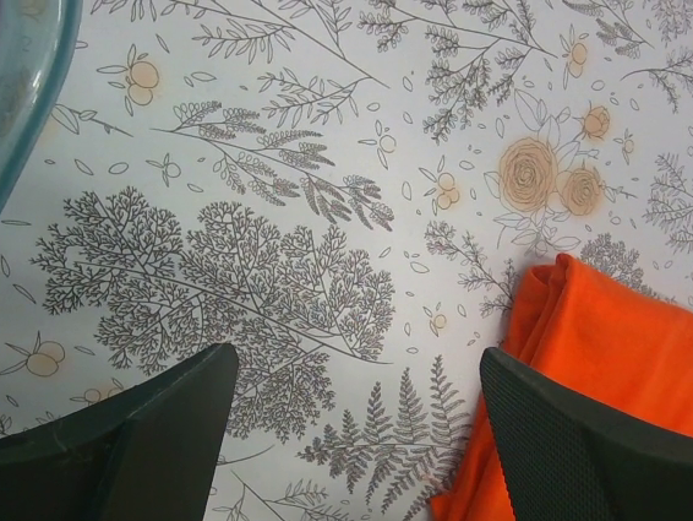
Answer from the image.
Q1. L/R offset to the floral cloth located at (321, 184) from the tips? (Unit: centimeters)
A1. 1.6 centimeters left.

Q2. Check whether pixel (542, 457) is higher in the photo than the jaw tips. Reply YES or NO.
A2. NO.

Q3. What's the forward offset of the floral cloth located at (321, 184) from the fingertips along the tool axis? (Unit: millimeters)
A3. Something like 97 millimeters.

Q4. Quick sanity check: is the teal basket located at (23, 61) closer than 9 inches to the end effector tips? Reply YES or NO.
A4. YES.

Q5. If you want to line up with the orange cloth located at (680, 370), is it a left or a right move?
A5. Right, I think.

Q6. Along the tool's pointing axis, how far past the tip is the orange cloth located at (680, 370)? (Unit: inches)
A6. About 2.9 inches along the axis.

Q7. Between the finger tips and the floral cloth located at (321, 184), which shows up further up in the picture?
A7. The floral cloth located at (321, 184) is further up in the picture.

